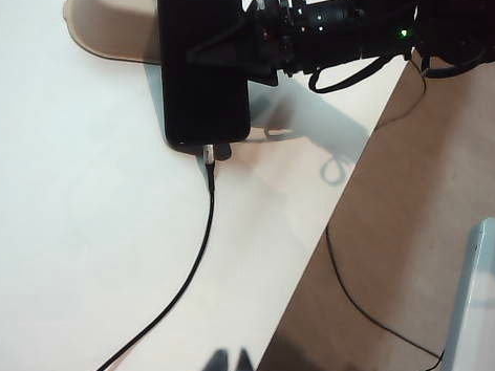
fingertip-to-black phone at (205, 99) distance (inches) ... 14.7
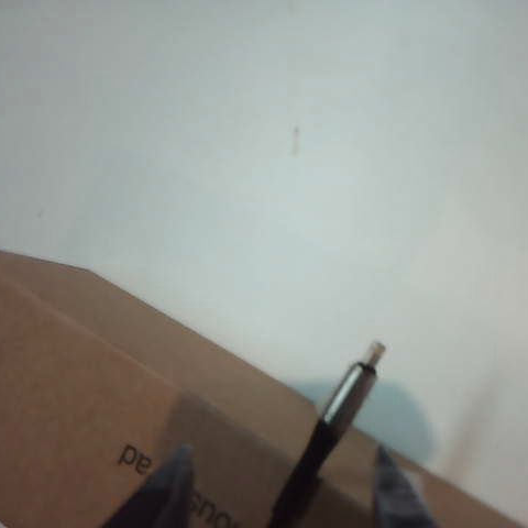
fingertip-to-box at (91, 384) distance (inches) ... 3.4
